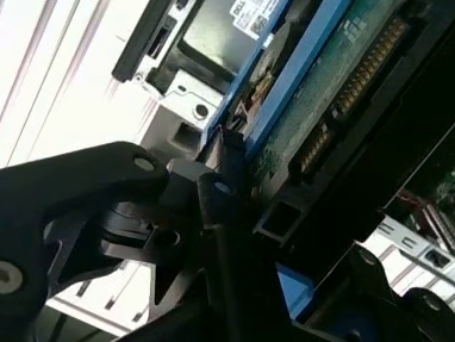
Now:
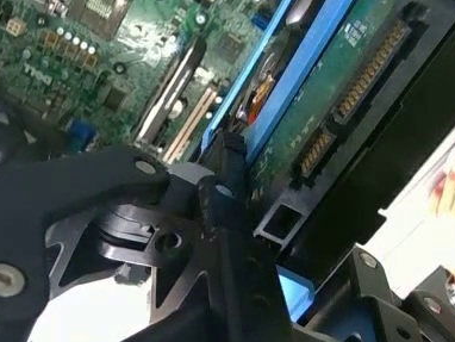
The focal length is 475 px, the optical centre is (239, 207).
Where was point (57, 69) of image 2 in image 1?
hidden
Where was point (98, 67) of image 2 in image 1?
hidden
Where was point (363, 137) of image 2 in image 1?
moved
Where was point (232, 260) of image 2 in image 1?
on the gripper
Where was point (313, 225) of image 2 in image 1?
moved
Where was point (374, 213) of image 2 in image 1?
moved
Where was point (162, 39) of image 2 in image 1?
out of view
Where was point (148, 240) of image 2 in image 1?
moved
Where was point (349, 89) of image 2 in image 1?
moved
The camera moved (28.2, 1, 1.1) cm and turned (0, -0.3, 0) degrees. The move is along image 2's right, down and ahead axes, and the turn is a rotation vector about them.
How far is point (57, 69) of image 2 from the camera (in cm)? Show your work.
Same point in image 1: hidden, so can't triangulate
Depth ≈ 42.3 cm
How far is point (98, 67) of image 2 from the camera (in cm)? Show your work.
Same point in image 1: hidden, so can't triangulate
Depth ≈ 42.2 cm
